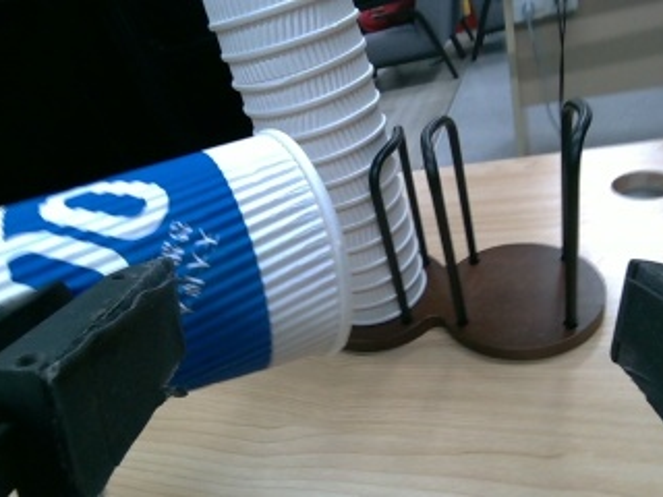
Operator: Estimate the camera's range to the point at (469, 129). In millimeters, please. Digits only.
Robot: 2295
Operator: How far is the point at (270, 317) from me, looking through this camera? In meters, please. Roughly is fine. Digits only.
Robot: 0.12
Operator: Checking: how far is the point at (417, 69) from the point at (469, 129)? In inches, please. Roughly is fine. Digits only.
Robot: 61
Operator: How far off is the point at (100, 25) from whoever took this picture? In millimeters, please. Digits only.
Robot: 1199
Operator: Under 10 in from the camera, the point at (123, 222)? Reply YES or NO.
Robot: YES
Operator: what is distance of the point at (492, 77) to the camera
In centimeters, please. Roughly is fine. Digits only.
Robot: 288
